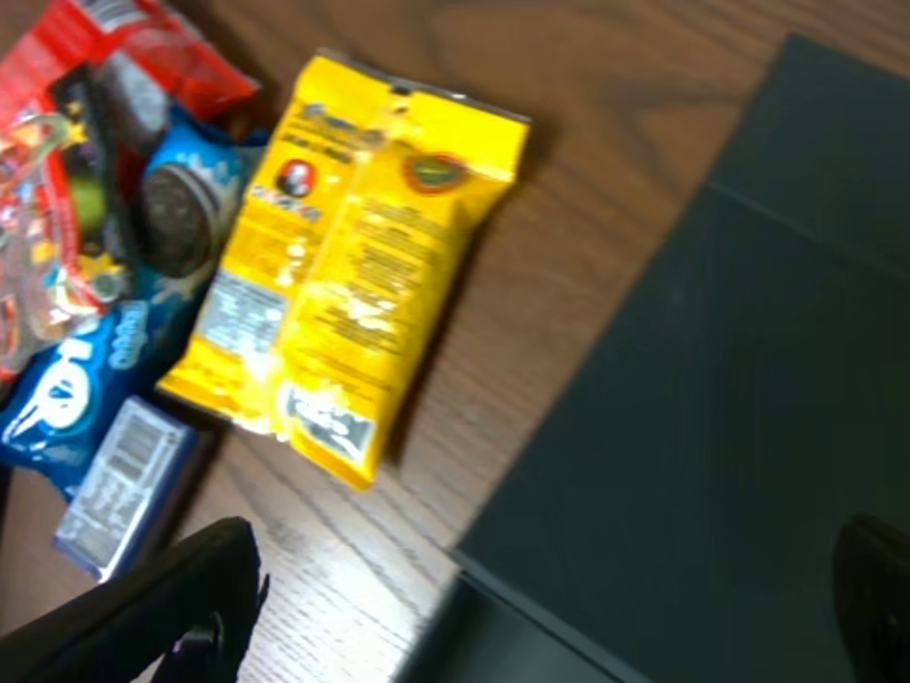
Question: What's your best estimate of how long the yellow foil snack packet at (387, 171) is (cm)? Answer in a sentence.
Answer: The object referred to as the yellow foil snack packet at (387, 171) is roughly 16.6 cm long.

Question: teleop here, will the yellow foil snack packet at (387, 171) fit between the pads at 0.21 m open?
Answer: Yes.

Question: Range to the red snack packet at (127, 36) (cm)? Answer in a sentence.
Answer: The red snack packet at (127, 36) appears at a camera distance of 28.2 cm.

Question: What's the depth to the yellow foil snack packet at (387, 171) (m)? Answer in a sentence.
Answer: The estimated depth of the yellow foil snack packet at (387, 171) from the camera is 0.259 m.

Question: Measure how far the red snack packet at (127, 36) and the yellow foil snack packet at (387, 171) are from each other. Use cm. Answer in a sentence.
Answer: From the red snack packet at (127, 36) to the yellow foil snack packet at (387, 171) it is 14.6 cm.

